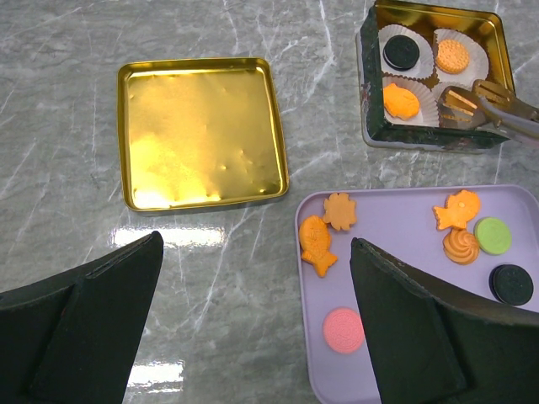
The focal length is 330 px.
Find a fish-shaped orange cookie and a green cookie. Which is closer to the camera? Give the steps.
Fish-shaped orange cookie: at (315, 237), depth ≈ 34.1 cm
Green cookie: at (493, 233), depth ≈ 38.2 cm
Compare the depths: 34.1 < 38.2
Answer: fish-shaped orange cookie
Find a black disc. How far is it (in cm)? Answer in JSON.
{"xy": [401, 50], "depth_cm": 42.0}
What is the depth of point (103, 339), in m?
0.098
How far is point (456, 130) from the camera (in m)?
0.362
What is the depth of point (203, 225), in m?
0.351
